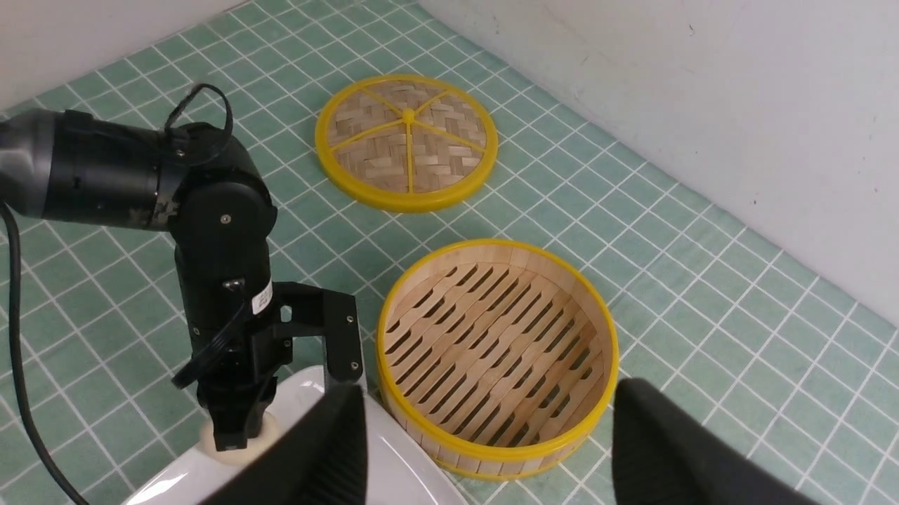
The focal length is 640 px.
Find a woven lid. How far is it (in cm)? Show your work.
Pixel: (404, 130)
Edges: (316, 143), (496, 143)
Span in the image = 496 - 316 = 180 px
Physical span ~ 22.0 cm
Depth = focal length * physical span / span in the image = 640 * 22.0 / 180 = 78.2 cm
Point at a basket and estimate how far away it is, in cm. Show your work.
Pixel: (497, 341)
Edges: (411, 267), (580, 442)
Span in the image = sqrt((580 - 411)**2 + (442 - 267)**2) = 243 px
Physical span ~ 22.5 cm
Depth = focal length * physical span / span in the image = 640 * 22.5 / 243 = 59.3 cm
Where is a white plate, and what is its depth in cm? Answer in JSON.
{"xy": [407, 481], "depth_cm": 55.4}
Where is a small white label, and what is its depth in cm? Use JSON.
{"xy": [263, 299], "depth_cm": 41.6}
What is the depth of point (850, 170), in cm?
64.4
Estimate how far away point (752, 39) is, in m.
0.641
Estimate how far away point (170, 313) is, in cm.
64.0
